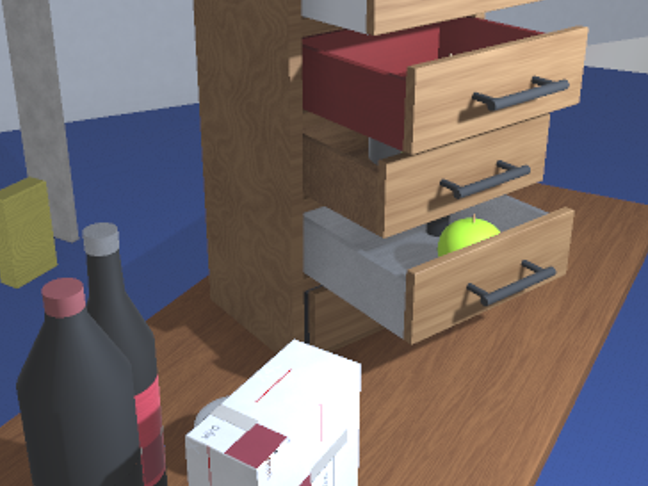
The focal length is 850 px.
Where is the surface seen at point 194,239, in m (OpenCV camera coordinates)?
(-0.449, -0.011, 2.945)

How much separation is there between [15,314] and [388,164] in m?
1.962

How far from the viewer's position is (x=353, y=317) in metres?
1.071

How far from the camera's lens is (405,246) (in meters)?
1.078

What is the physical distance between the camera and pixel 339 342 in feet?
3.518

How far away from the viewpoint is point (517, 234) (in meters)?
0.934

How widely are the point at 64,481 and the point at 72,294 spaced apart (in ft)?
0.484

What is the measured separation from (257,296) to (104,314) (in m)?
0.361

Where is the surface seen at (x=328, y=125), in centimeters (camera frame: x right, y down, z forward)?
(0.6, -14.4, 104.3)

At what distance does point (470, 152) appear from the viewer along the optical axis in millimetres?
910

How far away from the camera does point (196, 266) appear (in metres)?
2.779

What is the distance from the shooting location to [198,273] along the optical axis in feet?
8.983

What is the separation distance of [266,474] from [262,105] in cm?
45.6

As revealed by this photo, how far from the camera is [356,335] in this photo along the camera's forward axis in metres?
1.088

